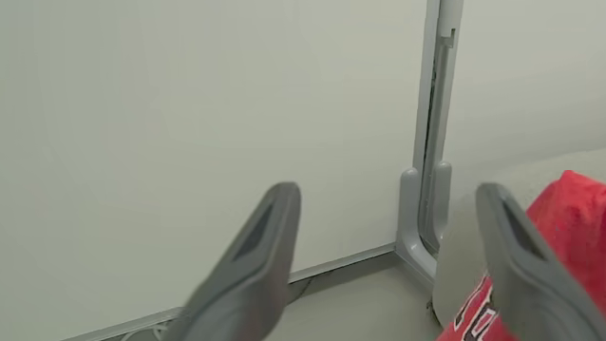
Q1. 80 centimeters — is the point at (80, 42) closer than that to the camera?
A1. yes

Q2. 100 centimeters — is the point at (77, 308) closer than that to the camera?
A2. yes

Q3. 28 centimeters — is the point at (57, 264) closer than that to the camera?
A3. no

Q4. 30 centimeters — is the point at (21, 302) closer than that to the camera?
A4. no

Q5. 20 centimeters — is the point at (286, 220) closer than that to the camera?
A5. yes

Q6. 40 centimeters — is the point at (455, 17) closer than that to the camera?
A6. no

